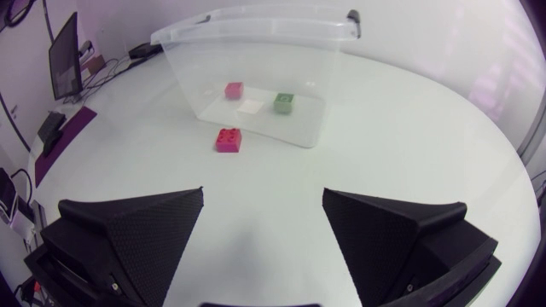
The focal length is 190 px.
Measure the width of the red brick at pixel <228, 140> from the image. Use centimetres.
About 3.7 cm.

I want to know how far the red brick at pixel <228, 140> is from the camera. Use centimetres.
About 27.9 cm.

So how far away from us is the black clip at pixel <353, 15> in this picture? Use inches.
About 6.6 in.

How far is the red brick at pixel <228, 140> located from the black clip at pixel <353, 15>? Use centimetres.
About 23.5 cm.

